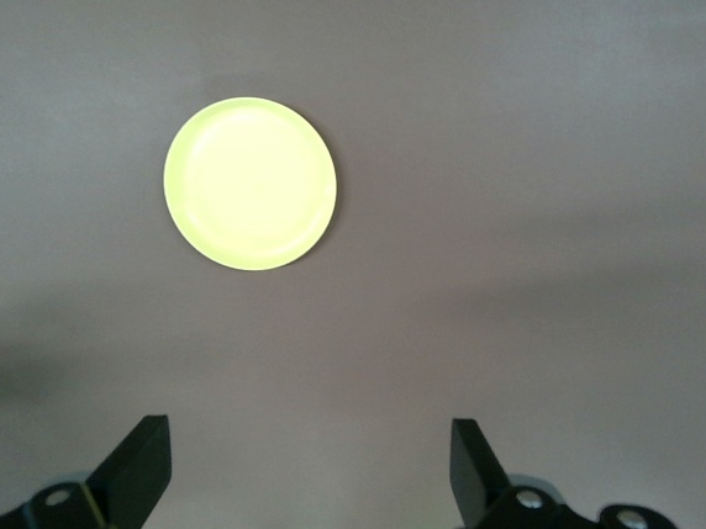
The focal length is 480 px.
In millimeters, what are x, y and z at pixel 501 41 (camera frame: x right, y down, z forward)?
(151, -228, 482)

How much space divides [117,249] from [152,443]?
18.08 inches

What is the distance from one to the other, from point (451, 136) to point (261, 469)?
0.47 meters

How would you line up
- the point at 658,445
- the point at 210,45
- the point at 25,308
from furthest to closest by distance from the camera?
the point at 658,445, the point at 25,308, the point at 210,45

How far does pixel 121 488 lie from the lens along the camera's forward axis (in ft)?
0.38

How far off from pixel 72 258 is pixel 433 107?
439mm

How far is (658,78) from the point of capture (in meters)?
0.49

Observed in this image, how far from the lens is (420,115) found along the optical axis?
50.0 centimetres

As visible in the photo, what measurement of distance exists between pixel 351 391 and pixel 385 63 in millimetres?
375

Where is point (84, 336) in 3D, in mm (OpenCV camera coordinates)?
(-322, 86, 566)

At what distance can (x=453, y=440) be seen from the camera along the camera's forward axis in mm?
143

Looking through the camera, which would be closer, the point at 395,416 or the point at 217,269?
the point at 217,269

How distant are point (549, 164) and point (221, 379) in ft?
1.48

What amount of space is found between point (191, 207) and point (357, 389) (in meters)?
0.29

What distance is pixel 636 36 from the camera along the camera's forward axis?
480mm

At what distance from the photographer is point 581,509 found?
62.3 centimetres

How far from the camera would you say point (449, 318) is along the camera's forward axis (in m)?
0.56

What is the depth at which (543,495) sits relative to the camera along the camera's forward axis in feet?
0.35

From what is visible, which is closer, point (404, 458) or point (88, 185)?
point (88, 185)

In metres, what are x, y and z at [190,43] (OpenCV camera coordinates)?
(-0.167, -0.227, 0.483)

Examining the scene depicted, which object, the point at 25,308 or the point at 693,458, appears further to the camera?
the point at 693,458

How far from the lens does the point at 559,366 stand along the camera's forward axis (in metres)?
0.57

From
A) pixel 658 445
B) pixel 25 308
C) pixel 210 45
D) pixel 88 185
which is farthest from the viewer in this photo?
pixel 658 445
